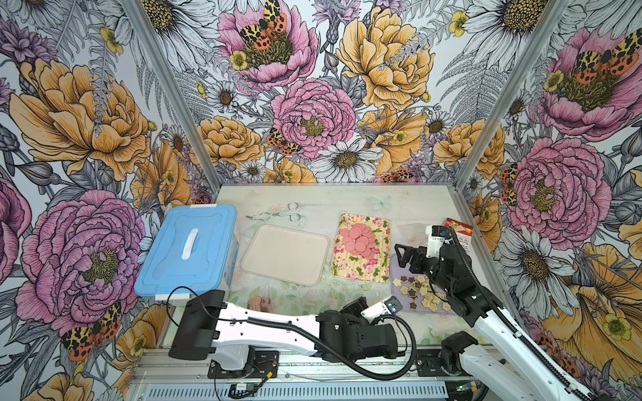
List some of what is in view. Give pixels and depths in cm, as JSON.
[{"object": "metal scissors", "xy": [292, 207], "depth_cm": 115.6}]
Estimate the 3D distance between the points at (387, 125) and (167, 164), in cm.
84.5
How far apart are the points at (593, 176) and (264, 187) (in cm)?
116.2
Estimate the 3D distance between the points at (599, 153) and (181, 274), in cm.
116.1
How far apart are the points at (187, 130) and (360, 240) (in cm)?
81.4
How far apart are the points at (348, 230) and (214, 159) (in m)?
0.690
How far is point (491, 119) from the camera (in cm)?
99.2
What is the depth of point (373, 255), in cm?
98.8
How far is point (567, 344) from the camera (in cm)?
72.1
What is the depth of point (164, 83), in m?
0.861
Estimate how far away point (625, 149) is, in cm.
58.0
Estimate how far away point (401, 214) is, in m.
1.137
